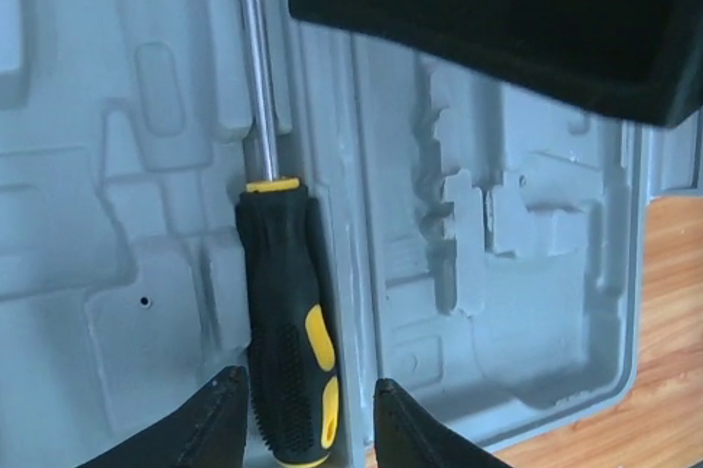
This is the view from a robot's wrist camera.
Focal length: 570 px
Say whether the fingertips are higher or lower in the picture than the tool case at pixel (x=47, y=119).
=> The fingertips are lower in the picture.
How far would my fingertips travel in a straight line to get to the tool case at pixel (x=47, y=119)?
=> The tool case is located 93mm from the end effector's fingertips.
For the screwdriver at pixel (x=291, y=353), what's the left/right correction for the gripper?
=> The sideways correction needed to align the end effector with the screwdriver is 5mm left.
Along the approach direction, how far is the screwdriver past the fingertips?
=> Looking down the gripper's axis, the fingertips are behind the screwdriver by 9mm.
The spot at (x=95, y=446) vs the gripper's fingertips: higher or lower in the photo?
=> In the photo, the spot at (x=95, y=446) appears lower than the gripper's fingertips.
